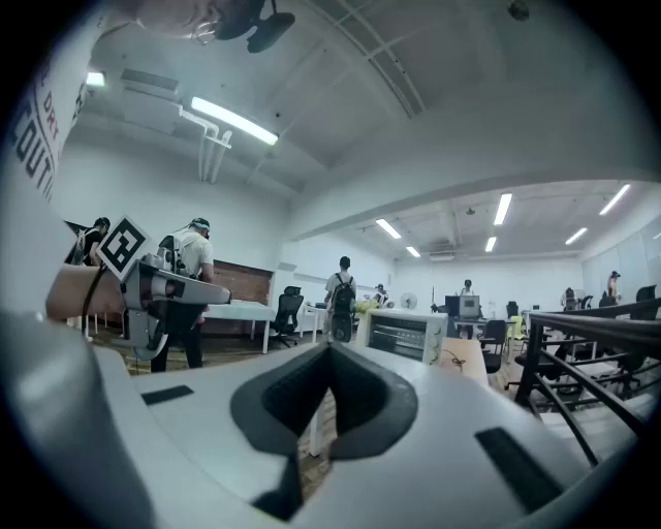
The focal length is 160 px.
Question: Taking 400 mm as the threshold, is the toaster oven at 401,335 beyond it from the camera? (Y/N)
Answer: Y.

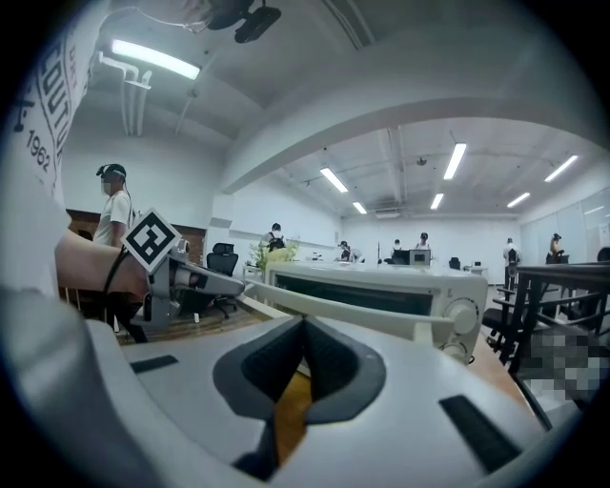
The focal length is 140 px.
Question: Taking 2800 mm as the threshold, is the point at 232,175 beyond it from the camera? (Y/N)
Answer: N.

